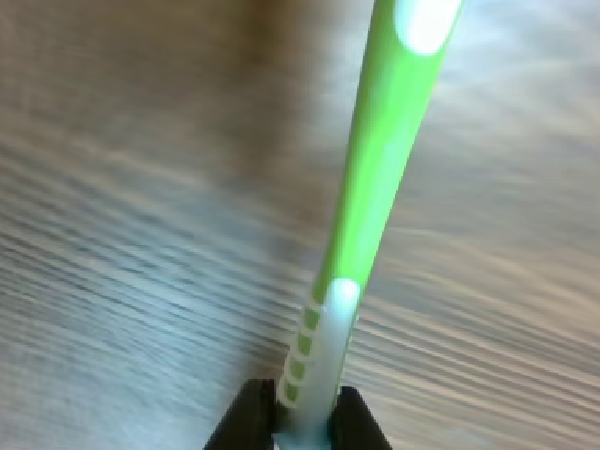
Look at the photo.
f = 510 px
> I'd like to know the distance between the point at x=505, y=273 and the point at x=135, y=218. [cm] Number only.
8.5
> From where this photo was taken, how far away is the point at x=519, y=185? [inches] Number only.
4.3
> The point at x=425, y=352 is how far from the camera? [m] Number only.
0.128
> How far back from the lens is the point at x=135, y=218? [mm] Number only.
111
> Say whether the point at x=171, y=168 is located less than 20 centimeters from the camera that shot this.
Yes.
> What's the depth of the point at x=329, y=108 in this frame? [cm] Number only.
10.2
